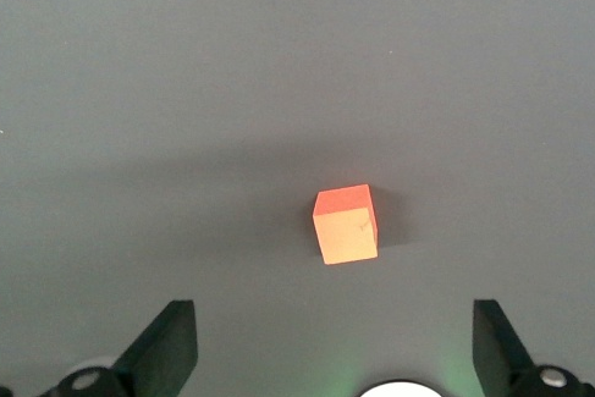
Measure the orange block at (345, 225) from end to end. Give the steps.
Real span ≈ 8.1 cm
Endpoints: (339, 189), (351, 261)
Span in the image = √((351 - 339)² + (261 - 189)²) = 73 px
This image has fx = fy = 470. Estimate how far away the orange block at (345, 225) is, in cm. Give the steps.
Distance = focal length × real span / span in the image = 470 × 8.1 / 73 = 52.2 cm
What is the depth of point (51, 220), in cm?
58.1
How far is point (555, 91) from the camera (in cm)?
50.9
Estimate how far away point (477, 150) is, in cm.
53.4
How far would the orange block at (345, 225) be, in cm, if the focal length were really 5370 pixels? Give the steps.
Distance = focal length × real span / span in the image = 5370 × 8.1 / 73 = 595.8 cm
